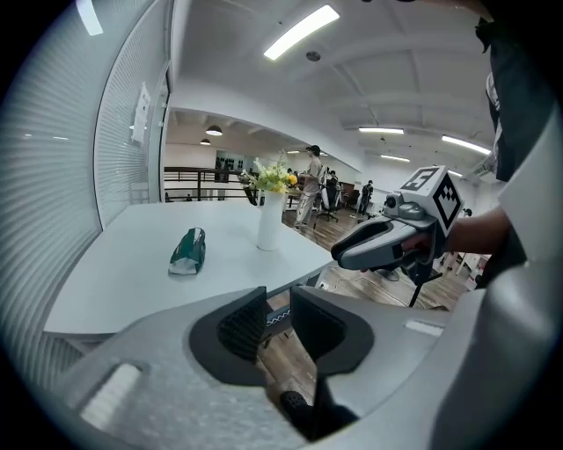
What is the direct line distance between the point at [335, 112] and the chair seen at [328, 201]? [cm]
294
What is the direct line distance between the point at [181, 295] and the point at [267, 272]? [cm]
26
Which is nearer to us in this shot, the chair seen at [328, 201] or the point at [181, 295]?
point at [181, 295]
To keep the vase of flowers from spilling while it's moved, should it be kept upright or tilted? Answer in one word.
Upright
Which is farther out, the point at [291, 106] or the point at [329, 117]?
point at [329, 117]
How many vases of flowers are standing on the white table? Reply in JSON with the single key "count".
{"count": 1}
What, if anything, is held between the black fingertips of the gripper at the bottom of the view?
Nothing, it's empty
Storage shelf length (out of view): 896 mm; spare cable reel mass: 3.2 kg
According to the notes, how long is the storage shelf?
896 mm
